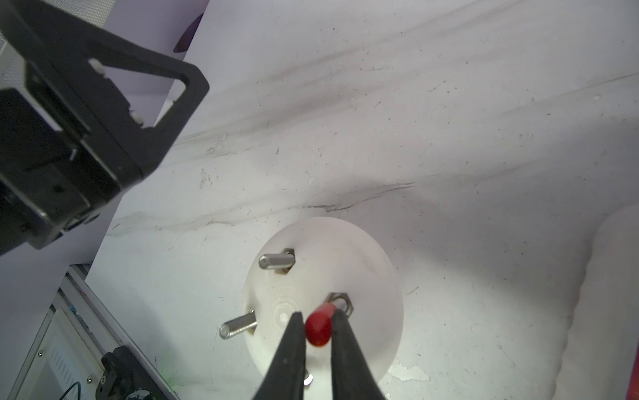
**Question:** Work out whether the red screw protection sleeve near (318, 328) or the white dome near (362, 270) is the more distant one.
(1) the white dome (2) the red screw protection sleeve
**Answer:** 1

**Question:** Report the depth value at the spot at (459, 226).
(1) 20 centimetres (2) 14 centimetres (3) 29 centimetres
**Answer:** 1

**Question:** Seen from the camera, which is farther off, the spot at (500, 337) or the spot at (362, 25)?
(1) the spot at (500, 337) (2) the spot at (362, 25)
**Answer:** 2

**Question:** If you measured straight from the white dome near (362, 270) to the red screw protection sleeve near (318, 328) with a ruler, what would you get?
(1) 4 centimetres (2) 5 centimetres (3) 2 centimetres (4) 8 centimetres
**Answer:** 2

